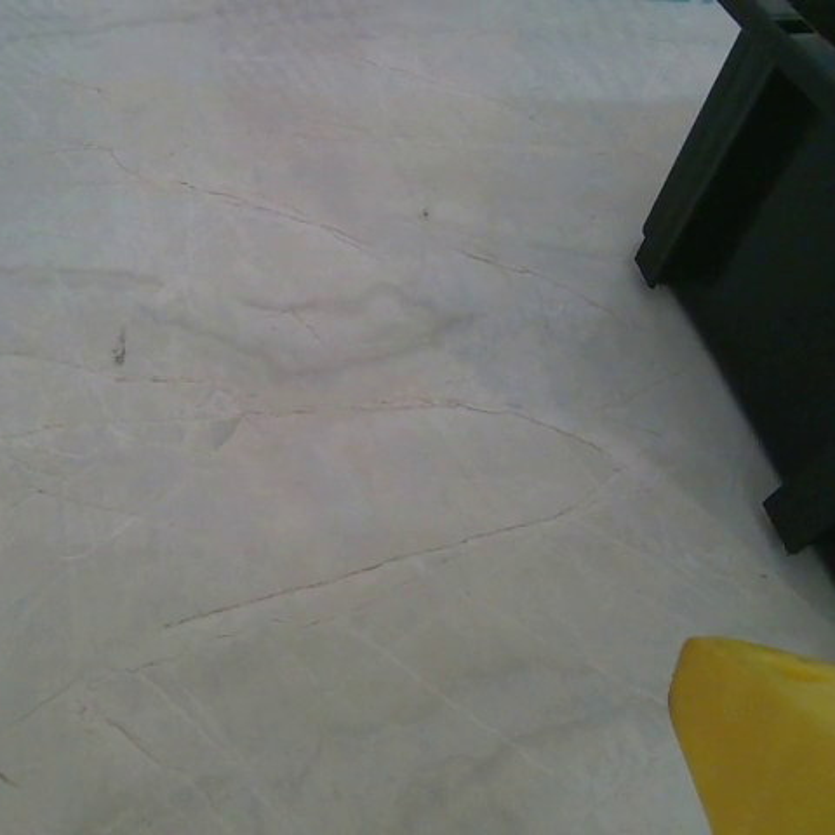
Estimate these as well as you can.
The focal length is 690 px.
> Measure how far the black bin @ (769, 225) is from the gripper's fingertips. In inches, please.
About 6.3 inches
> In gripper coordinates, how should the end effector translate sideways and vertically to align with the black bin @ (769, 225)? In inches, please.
4.4 inches to the right, then 1.6 inches up
